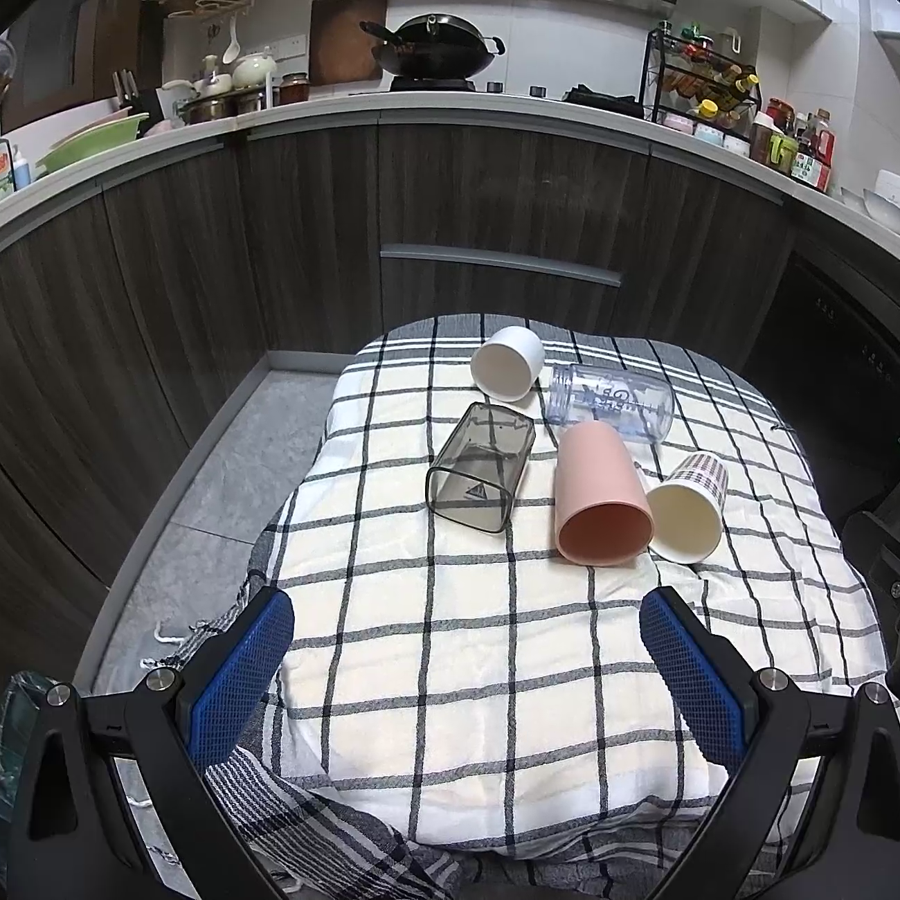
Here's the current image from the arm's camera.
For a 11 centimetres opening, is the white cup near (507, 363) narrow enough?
Yes
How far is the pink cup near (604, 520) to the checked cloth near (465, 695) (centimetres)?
17.3 centimetres
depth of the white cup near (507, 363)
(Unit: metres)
0.416 metres
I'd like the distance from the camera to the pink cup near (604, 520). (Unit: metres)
0.327 metres
